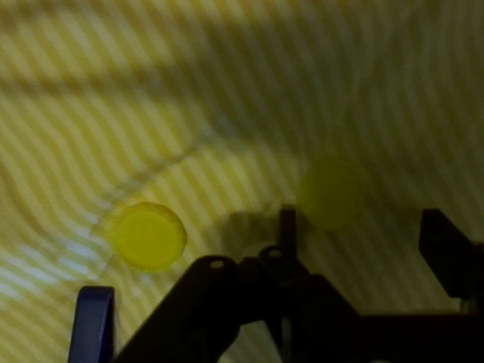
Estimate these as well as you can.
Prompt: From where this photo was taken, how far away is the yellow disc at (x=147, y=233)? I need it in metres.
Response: Roughly 0.166 metres from the viewpoint.

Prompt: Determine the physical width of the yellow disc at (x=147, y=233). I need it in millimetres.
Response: Best guess: 32 millimetres.

